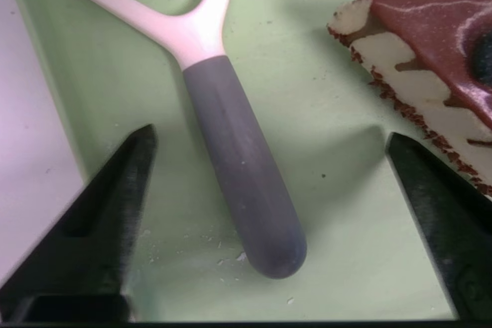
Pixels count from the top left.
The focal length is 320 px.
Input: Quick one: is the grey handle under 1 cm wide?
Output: No
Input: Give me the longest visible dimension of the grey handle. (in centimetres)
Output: 8.5 cm
